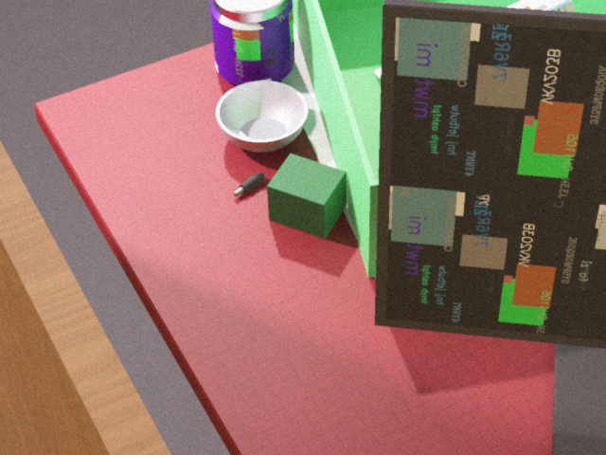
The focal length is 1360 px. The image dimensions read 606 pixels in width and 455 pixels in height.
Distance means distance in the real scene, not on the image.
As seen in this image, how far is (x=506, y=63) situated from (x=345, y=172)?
0.407 m

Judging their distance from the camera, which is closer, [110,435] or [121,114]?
[110,435]

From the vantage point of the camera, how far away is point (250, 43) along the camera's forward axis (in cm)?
139.4

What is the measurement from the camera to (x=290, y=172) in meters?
1.289

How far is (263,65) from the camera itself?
1.418 metres

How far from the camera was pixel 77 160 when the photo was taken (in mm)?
1375

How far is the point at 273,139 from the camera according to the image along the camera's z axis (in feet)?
4.394

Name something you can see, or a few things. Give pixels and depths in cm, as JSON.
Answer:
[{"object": "plug", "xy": [249, 183], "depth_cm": 133.4}]

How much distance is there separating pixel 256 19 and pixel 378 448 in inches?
18.88

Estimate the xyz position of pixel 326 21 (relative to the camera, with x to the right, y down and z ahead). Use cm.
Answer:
(2.6, -23.0, 151.7)

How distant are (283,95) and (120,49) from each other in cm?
119.9

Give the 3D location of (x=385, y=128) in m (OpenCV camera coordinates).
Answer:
(0.058, -0.070, 0.955)

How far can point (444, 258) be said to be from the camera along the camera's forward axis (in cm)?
104.2

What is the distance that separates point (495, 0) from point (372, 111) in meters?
0.235

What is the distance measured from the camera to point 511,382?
3.847 ft

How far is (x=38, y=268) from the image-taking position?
22.22 inches

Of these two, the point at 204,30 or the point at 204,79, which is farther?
the point at 204,30

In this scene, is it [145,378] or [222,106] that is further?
[145,378]
